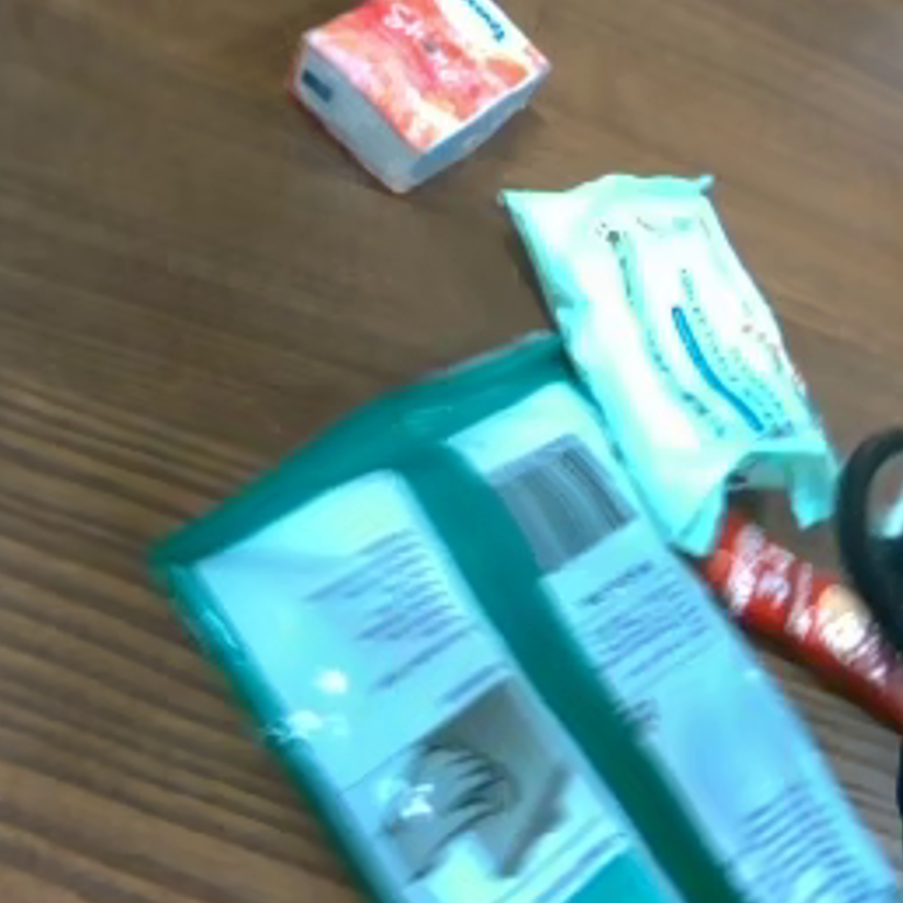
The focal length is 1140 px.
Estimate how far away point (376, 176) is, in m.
0.362
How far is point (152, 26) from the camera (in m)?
0.361
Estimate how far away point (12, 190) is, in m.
0.313
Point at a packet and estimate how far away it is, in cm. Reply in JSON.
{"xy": [659, 309], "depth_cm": 33.5}
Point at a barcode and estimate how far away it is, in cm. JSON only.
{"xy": [558, 495], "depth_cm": 30.8}
